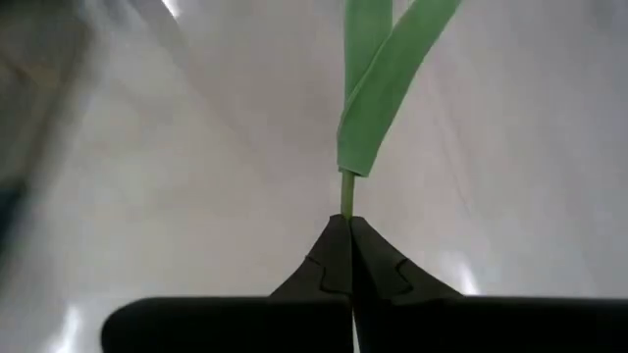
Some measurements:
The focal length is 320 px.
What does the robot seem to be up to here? It seems to be holding a leafy green stem in its gripper above a pale, shiny surface.
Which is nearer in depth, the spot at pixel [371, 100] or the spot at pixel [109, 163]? the spot at pixel [371, 100]
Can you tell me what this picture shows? A black gripper points at a thin green stem with flat, strap-like leaves, over a blurry, shiny, pale surface.
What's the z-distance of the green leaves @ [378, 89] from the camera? 107 millimeters
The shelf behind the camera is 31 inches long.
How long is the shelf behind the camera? 31 inches
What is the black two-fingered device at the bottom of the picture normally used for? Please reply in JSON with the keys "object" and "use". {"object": "gripper", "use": "grasping and holding objects"}
